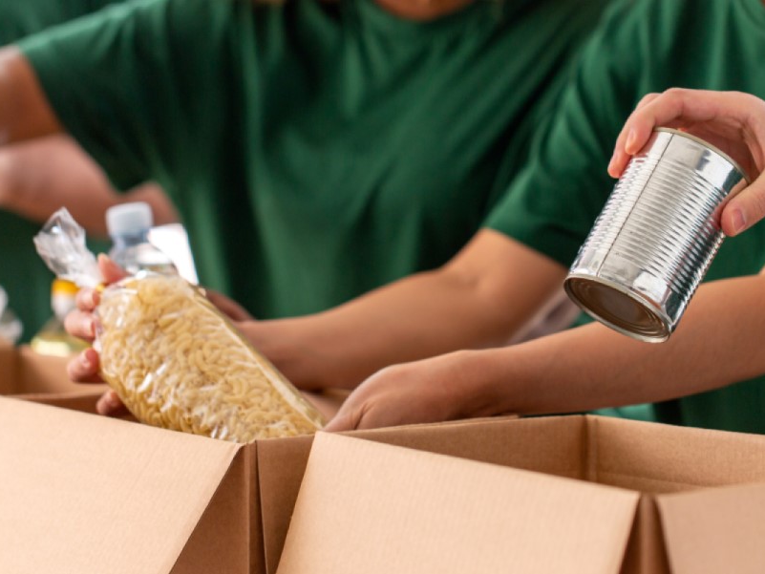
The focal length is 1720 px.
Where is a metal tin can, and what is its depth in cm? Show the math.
Position in the image: (653, 238)
Endpoints: (611, 327), (700, 140)
Size in pixels = √((700 - 611)² + (327 - 140)²) = 207 px
Real size ≈ 12.0 cm
Distance = focal length × real size / size in pixels = 1720 × 12.0 / 207 = 99.7 cm
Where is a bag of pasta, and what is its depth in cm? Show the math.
Position in the image: (178, 351)
Endpoints: (33, 240), (302, 434)
Size in pixels = √((302 - 33)² + (434 - 240)²) = 332 px
Real size ≈ 23.4 cm
Distance = focal length × real size / size in pixels = 1720 × 23.4 / 332 = 121.2 cm
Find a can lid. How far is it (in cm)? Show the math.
Position in the image: (619, 308)
Endpoints: (563, 281), (670, 334)
Size in pixels = √((670 - 563)² + (334 - 281)²) = 119 px
Real size ≈ 7.4 cm
Distance = focal length × real size / size in pixels = 1720 × 7.4 / 119 = 107.0 cm
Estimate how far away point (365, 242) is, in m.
2.11
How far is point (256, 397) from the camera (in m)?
1.18
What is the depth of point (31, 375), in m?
1.69
